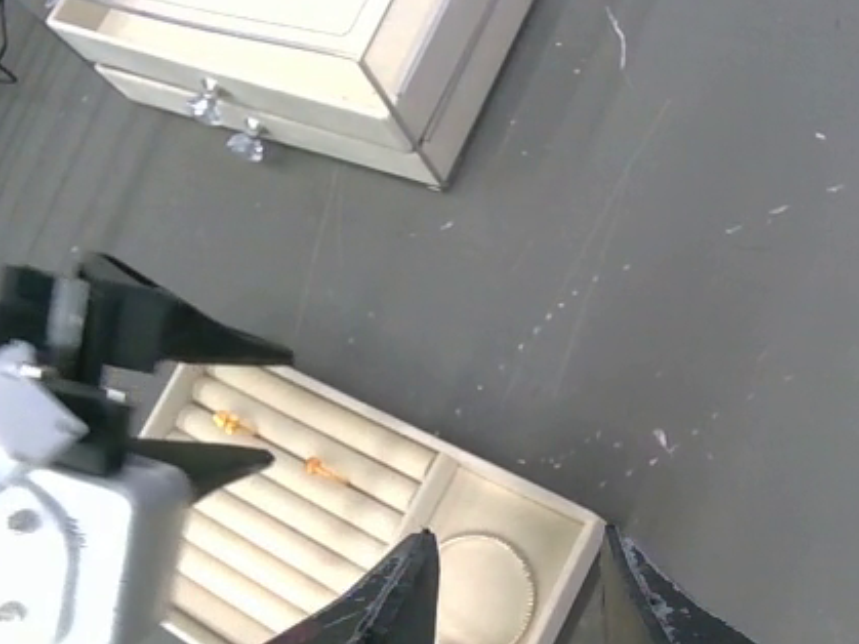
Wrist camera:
Suppose the gripper grabbed at its current spot and missed the crystal knob located at (244, 146); from the camera's view, was the crystal knob located at (244, 146) to the left or right of the miss? -> left
If this photo were printed on thin paper and viewed from the back against a light, which side would the beige jewelry tray located at (277, 542) be on, left or right? -> right
Quick one, camera's view: which side of the crystal knob located at (244, 146) is farther from the gripper, right or left? -> left
Should the operator aim the camera further left or right to frame the beige jewelry tray located at (277, 542) in the middle? -> left
